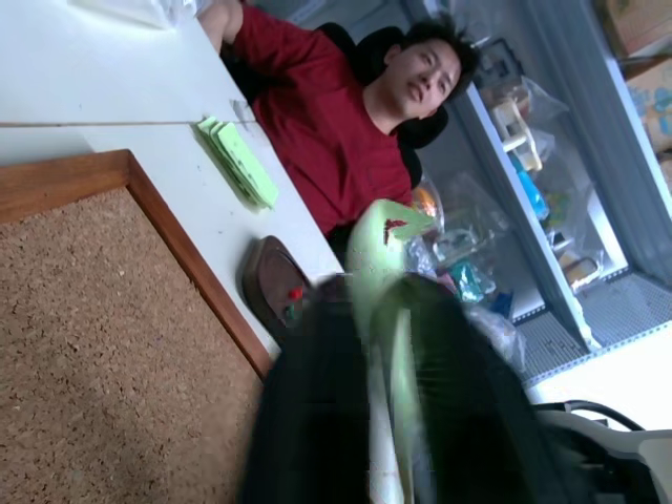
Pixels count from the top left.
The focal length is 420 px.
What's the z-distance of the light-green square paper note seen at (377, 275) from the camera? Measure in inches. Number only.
3.6
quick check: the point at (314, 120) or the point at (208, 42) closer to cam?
point at (208, 42)
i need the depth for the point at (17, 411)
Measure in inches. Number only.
4.7
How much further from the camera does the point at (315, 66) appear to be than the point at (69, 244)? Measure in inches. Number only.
27.1
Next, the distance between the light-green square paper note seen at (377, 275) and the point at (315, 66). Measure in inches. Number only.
33.8
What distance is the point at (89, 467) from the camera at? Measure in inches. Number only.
5.2
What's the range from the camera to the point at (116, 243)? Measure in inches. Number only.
7.4
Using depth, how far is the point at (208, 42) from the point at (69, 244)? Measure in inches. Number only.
22.3
